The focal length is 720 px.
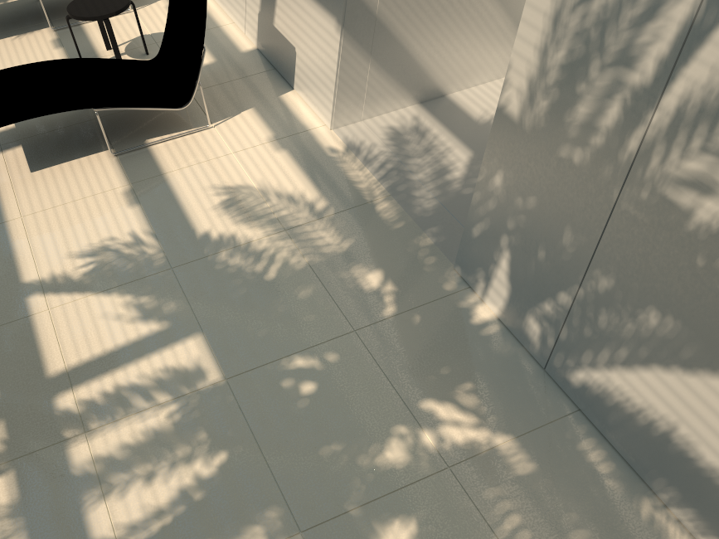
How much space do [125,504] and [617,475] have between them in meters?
2.48

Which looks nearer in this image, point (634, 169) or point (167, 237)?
point (634, 169)

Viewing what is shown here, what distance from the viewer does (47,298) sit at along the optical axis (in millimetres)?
4786

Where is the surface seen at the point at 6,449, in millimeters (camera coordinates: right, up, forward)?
(-1924, -966, 3827)

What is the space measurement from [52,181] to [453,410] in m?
3.78

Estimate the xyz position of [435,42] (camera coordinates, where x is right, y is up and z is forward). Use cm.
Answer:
(60, 174, 615)

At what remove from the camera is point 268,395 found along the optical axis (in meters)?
4.01

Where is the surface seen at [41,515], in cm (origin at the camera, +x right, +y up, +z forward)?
(-161, -122, 349)

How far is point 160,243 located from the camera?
5.16m

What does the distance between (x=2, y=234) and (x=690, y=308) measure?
15.0ft

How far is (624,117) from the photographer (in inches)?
133

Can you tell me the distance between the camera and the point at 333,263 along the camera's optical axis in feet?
16.0

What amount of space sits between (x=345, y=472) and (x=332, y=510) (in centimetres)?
23

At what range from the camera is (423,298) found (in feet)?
15.0

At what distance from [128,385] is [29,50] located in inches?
191

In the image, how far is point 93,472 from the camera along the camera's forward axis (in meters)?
3.67

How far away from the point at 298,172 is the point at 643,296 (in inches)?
121

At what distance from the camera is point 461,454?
362 cm

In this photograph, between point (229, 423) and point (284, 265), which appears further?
point (284, 265)

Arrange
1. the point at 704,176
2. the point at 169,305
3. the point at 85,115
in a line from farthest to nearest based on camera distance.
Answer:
the point at 85,115 > the point at 169,305 > the point at 704,176

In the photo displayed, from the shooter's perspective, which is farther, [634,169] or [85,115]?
[85,115]

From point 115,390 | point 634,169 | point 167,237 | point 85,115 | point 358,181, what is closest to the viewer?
point 634,169

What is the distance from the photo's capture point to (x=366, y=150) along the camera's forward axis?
590cm
